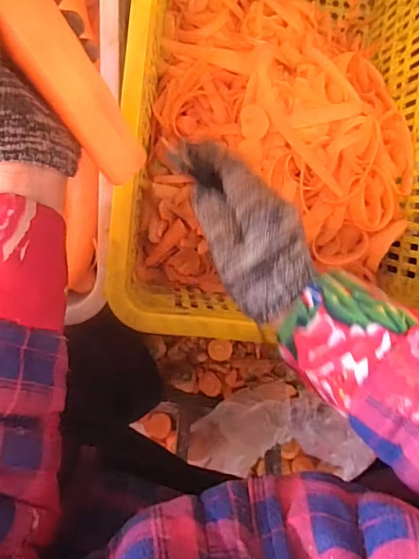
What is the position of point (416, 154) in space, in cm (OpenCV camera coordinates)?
(25.3, -15.7, 54.5)

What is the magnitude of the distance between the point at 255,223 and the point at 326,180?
0.247 m

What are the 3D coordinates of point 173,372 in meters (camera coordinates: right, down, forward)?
(-0.059, 0.139, 0.740)

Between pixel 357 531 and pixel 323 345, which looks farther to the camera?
pixel 323 345

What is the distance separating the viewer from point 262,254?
0.302m

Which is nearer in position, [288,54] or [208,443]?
[288,54]

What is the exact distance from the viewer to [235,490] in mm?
273

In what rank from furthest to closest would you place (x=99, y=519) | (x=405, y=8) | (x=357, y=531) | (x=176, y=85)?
(x=405, y=8)
(x=176, y=85)
(x=99, y=519)
(x=357, y=531)

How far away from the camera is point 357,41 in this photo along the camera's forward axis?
0.675m

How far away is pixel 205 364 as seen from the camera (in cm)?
74.2

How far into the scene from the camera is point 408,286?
21.77 inches

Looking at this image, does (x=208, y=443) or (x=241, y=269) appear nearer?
(x=241, y=269)

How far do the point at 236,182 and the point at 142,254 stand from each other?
27.4cm

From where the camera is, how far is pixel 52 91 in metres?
0.265

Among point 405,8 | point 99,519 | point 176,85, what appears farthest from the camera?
point 405,8

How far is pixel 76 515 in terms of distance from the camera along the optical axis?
317 mm

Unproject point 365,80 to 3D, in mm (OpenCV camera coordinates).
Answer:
(218, -279, 601)

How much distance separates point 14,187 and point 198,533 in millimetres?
212

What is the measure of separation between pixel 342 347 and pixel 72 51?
0.250 metres

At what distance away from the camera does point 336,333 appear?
0.970ft

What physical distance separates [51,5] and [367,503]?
33.4 cm

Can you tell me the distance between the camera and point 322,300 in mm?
301

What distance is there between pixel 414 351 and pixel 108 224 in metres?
0.275
